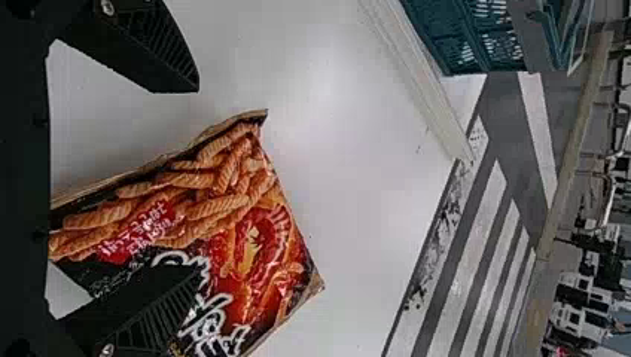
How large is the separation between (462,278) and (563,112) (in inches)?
147.14

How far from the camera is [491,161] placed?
3.021 meters

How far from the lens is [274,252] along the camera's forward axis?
290 mm

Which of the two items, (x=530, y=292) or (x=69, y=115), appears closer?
(x=69, y=115)

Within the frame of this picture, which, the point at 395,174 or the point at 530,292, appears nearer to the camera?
the point at 395,174

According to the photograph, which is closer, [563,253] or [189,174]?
[189,174]

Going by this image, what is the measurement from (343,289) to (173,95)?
32.2 centimetres

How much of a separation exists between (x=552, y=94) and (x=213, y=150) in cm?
527.0

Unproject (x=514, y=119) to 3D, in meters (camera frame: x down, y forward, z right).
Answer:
(-0.590, 3.295, 1.986)

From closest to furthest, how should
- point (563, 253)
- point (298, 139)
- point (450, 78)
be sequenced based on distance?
point (298, 139) → point (450, 78) → point (563, 253)

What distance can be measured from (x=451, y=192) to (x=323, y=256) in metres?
2.299

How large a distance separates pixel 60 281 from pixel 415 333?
2681 millimetres

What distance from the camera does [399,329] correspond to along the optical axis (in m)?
2.258

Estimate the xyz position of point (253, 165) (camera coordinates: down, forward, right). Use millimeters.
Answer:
(-9, 248, -51)

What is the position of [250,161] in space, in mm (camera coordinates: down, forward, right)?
(-12, 247, -53)

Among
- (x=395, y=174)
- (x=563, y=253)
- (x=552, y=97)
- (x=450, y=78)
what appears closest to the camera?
(x=395, y=174)

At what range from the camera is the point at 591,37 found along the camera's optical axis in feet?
18.174

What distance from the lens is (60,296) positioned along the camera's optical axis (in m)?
0.210

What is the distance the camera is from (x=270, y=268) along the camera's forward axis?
0.955 ft

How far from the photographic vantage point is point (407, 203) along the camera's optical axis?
20.60 inches

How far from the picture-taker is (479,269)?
3.328 meters

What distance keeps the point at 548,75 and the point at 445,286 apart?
3.100 metres

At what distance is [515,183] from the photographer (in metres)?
3.724
